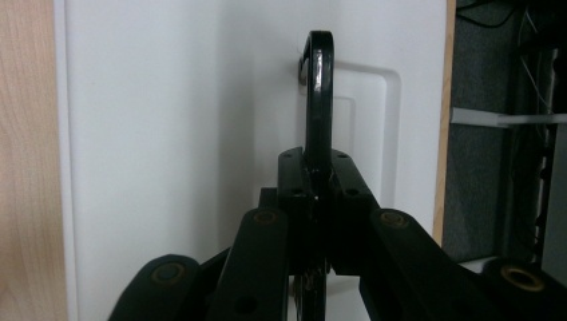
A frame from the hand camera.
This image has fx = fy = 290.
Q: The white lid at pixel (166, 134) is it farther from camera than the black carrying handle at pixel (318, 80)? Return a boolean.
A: True
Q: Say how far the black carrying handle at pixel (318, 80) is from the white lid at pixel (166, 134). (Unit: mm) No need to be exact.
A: 99
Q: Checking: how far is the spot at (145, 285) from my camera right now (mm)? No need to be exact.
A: 56
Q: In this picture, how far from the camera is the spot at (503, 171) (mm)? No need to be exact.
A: 1543
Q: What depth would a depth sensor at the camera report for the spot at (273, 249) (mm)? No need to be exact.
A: 62
